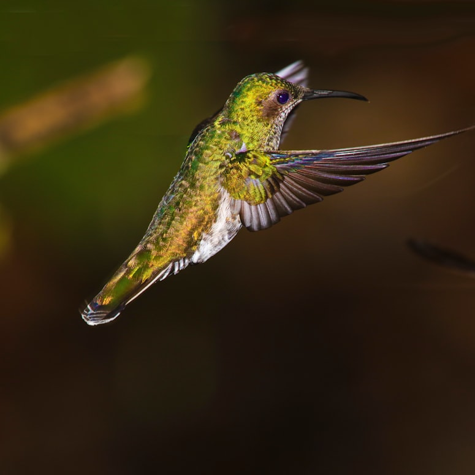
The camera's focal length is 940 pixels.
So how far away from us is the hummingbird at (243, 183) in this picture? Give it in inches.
approx. 11.2 in
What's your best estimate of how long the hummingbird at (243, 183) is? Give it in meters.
approx. 0.106 m
